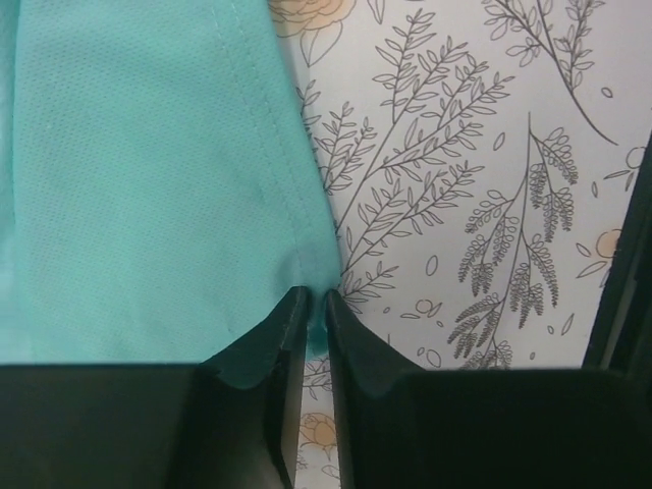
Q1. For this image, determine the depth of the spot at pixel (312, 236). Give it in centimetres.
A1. 14.0

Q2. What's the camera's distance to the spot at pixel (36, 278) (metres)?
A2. 0.150

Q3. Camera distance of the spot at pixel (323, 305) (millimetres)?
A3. 150

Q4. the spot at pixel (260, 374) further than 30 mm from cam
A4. yes

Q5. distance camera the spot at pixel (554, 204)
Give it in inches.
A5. 5.3

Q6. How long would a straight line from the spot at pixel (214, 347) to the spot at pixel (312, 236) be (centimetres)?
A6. 6.2

